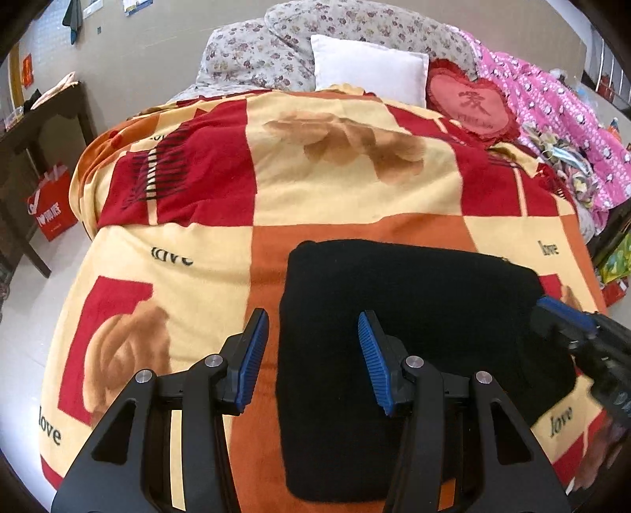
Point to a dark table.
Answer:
(39, 118)

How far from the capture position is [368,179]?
26.4 cm

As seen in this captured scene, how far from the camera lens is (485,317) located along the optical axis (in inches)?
4.82

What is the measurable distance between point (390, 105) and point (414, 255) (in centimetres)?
38.7

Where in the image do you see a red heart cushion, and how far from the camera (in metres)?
(471, 102), 0.585 metres

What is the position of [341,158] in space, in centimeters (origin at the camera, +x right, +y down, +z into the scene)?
(3.3, -11.2, 25.6)

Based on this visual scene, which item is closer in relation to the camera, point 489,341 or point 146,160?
point 489,341

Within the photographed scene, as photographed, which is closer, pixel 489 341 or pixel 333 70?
pixel 489 341

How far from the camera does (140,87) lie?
0.80 metres

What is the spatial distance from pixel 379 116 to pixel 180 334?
421 millimetres

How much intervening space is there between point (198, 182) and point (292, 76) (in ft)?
2.10

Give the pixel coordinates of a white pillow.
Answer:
(366, 73)

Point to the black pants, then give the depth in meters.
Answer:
(413, 315), 0.126 meters

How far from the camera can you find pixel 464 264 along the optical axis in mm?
137

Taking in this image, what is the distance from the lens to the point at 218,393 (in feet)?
0.21

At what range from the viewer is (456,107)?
2.001 ft

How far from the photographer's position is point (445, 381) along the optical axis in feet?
0.23

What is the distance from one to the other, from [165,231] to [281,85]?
678 mm

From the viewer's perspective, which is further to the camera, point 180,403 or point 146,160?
point 146,160

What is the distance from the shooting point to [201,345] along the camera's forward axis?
162 mm

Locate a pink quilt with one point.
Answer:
[551, 118]

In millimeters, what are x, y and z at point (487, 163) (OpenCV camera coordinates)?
(246, -133, 257)
